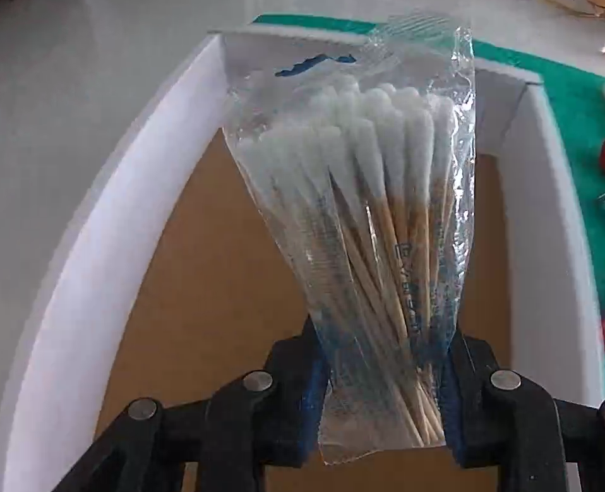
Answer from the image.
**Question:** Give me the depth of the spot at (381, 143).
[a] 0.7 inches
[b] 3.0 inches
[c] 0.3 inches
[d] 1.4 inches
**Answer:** b

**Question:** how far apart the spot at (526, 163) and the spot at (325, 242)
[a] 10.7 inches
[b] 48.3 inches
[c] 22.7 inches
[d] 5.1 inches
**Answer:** a

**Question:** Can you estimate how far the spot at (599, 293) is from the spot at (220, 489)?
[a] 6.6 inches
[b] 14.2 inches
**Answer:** b

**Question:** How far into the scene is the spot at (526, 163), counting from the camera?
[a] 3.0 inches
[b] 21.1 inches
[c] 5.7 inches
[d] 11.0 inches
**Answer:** d

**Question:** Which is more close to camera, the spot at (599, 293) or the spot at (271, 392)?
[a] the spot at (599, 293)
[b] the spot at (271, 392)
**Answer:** b

